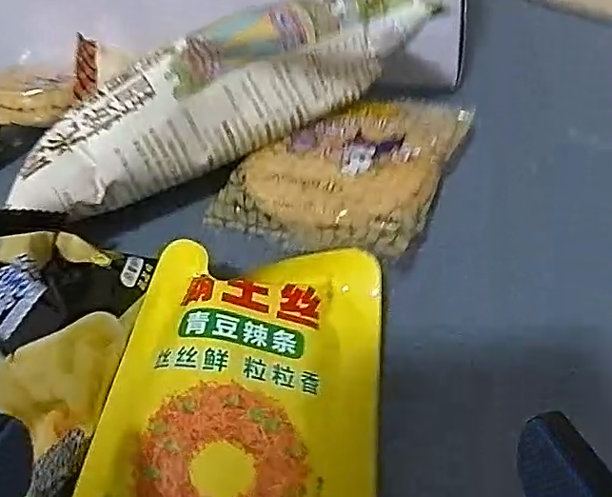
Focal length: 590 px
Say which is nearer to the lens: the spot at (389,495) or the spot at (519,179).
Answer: spot at (389,495)
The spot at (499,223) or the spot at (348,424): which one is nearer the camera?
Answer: spot at (348,424)
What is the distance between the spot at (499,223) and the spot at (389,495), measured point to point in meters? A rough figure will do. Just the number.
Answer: 0.12
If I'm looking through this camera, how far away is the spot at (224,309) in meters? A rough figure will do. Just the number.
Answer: 0.17
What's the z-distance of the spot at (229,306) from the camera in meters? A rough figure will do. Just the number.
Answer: 0.17
